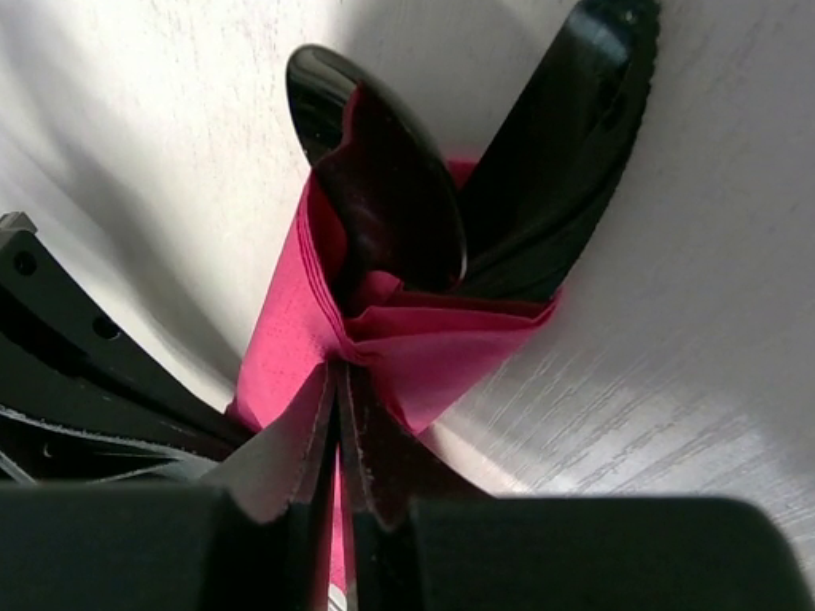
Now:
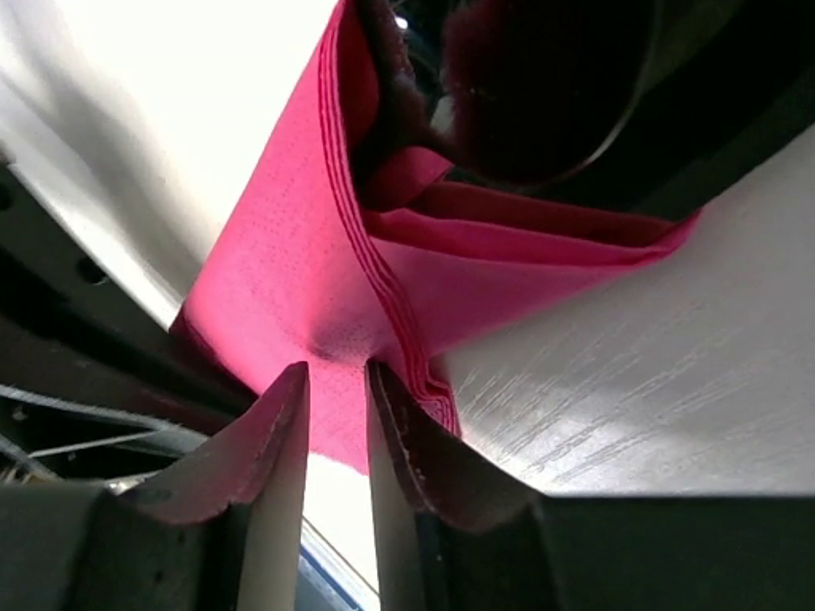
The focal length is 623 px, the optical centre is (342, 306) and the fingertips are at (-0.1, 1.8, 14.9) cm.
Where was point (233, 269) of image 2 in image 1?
[261, 365]
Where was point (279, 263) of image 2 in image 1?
[293, 357]
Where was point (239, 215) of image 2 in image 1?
[258, 329]
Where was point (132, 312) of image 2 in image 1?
[144, 363]
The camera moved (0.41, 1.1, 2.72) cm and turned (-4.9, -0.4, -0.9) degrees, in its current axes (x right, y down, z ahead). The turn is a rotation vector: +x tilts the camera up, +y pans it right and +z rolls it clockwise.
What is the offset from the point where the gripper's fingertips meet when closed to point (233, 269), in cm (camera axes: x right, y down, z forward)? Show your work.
Match in image 1: (261, 365)
Lens distortion: small
Without the rotation = (261, 365) rotated by (4.9, 0.4, 0.9) degrees = (265, 310)
Parallax in y = 310 - 269 = 41 px
Pixels from centre = 310 - 306 = 4 px
Depth = (focal length * move down - pixels from centre * move ahead) / parallax = (623 * 1.1 - 4 * 2.72) / 41 = (685.3 - 10.88) / 41 = 674.42 / 41 = 16.4 cm
Right of the camera = (x - centre x) * depth / focal length = (233 - 342) * 16.4 / 623 = -2.9 cm
Down from the camera = (y - centre y) * depth / focal length = (269 - 306) * 16.4 / 623 = -1.0 cm
From the fingertips = (right, down, depth) - fingertips = (-2.9, -1.0, 16.4) - (-0.1, 1.8, 14.9) = (-2.8, -2.8, 1.5) cm
Between the fingers? no
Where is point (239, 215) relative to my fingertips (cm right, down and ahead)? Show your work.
Match in image 1: (258, 329)
Lens distortion: small
Without the rotation = (258, 329) rotated by (4.9, 0.4, 0.9) degrees = (262, 274)
Parallax in y = 274 - 215 = 59 px
Pixels from centre = 274 - 306 = -32 px
Depth = (focal length * move down - pixels from centre * move ahead) / parallax = (623 * 1.1 - (-32) * 2.72) / 59 = (685.3 - (-87.04)) / 59 = 772.34 / 59 = 13.1 cm
Right of the camera = (x - centre x) * depth / focal length = (239 - 342) * 13.1 / 623 = -2.2 cm
Down from the camera = (y - centre y) * depth / focal length = (215 - 306) * 13.1 / 623 = -1.9 cm
From the fingertips = (right, down, depth) - fingertips = (-2.2, -1.9, 13.1) - (-0.1, 1.8, 14.9) = (-2.1, -3.7, -1.8) cm
Between the fingers? no
